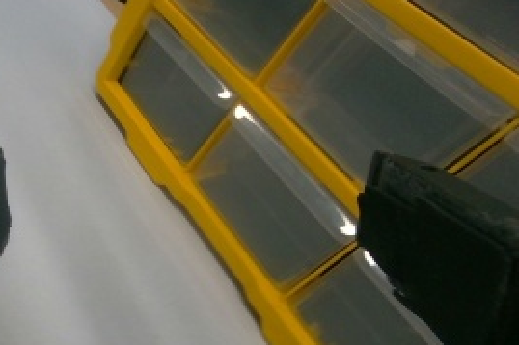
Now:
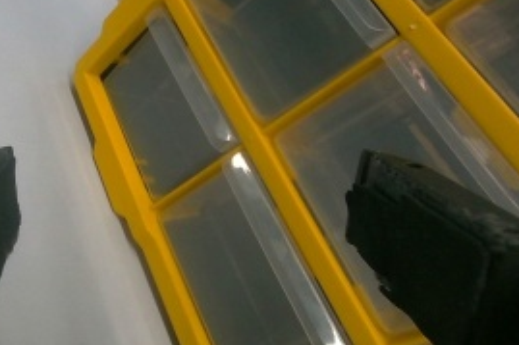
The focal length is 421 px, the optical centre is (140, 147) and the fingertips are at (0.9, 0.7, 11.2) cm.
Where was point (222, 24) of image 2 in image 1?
[206, 12]
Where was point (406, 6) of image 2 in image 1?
out of view
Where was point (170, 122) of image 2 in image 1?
[182, 100]
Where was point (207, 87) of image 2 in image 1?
[203, 63]
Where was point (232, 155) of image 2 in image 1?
[235, 108]
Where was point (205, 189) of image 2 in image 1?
[223, 145]
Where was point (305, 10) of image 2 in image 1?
out of view
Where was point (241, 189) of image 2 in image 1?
[249, 133]
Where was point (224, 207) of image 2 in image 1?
[246, 160]
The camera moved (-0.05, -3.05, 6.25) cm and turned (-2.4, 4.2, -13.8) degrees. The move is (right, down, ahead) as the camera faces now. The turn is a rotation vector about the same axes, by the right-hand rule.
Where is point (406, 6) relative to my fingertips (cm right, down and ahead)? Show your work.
Match in image 1: out of view, so can't triangulate
Estimated depth: about 19.4 cm
Right of the camera: about 12.4 cm
Down from the camera: about -6.6 cm
From the fingertips = (right, down, depth) - fingertips = (12.4, -6.6, 19.4) - (0.9, 0.7, 11.2) = (11.5, -7.3, 8.2) cm
Would closing now pinch that exact spot? no
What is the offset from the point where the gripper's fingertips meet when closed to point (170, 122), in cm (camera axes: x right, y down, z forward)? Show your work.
Match in image 1: (182, 100)
Lens distortion: small
Corrected for the turn = (182, 100) rotated by (2.4, -4.2, 13.8) degrees = (164, 90)
Parallax in y = 90 - 122 = -32 px
Pixels from centre = 90 - 147 = -57 px
Depth = (focal length * move down - pixels from centre * move ahead) / parallax = (421 * (-3.05) - (-57) * 6.25) / (-32) = (-1284.05 - (-356.25)) / (-32) = -927.8 / (-32) = 29.0 cm
Right of the camera = (x - centre x) * depth / focal length = (170 - 140) * 29.0 / 421 = 2.1 cm
Down from the camera = (y - centre y) * depth / focal length = (122 - 147) * 29.0 / 421 = -1.7 cm
From the fingertips = (right, down, depth) - fingertips = (2.1, -1.7, 29.0) - (0.9, 0.7, 11.2) = (1.2, -2.4, 17.8) cm
Would closing now pinch that exact spot? no
